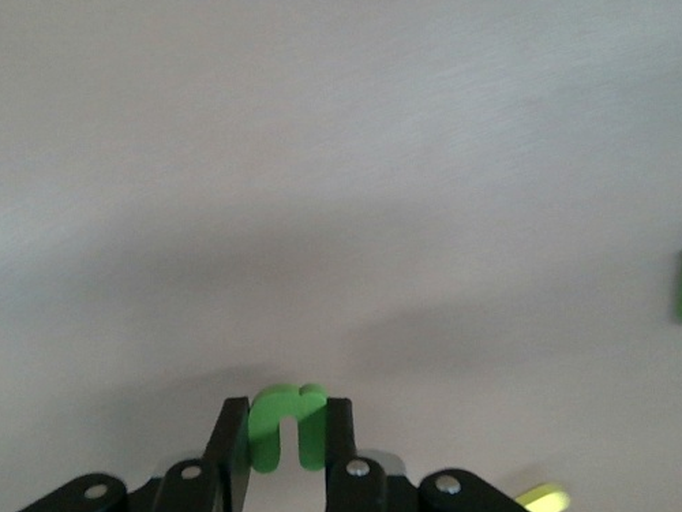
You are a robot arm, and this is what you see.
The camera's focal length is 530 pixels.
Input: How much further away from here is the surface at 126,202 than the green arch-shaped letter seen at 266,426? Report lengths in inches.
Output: 2.0 inches
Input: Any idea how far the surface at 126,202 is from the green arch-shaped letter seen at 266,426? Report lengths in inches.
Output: 4.2 inches
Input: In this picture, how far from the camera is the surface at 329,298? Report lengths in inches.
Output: 8.2 inches
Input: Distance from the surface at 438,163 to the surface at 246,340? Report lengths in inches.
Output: 4.0 inches
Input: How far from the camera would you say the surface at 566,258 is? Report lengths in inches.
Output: 8.2 inches
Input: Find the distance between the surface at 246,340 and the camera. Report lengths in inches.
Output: 8.3 inches
